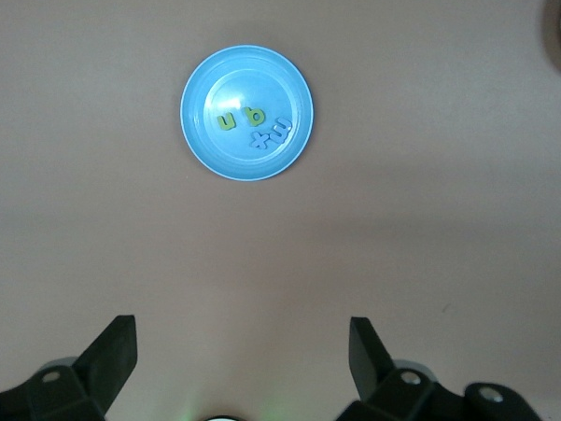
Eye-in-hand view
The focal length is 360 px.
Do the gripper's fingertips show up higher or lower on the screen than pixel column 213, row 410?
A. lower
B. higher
B
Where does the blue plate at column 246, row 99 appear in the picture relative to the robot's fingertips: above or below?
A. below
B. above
B
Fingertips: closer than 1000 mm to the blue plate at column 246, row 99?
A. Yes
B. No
A
